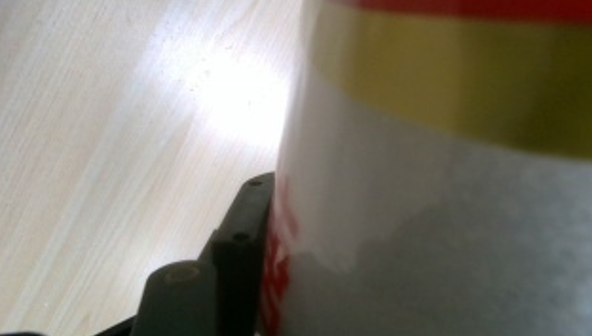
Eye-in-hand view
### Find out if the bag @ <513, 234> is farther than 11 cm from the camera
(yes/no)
No.

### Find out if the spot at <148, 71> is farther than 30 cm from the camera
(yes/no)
No.

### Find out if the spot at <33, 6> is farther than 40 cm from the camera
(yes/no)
No.

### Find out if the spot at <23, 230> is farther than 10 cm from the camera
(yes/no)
Yes.

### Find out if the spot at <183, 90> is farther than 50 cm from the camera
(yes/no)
No.

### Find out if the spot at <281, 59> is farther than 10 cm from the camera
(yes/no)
Yes.

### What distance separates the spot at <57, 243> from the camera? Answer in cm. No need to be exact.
22 cm.

